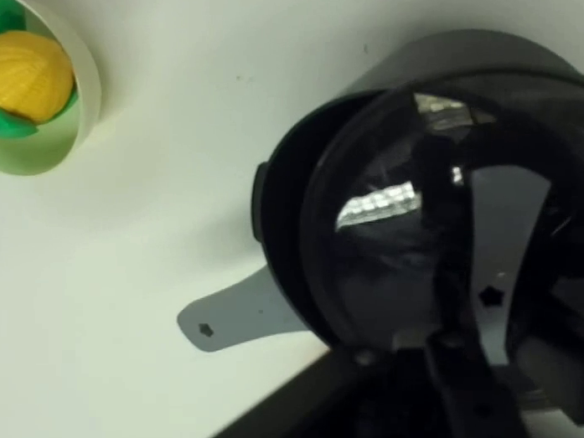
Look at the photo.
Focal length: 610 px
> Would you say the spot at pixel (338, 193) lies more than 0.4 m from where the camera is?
no
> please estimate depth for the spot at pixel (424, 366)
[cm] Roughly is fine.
12
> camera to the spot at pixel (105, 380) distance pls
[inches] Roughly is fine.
15
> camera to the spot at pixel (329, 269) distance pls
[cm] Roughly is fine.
18
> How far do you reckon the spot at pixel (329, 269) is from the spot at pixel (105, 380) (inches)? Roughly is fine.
10
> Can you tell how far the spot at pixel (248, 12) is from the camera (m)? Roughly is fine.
0.27
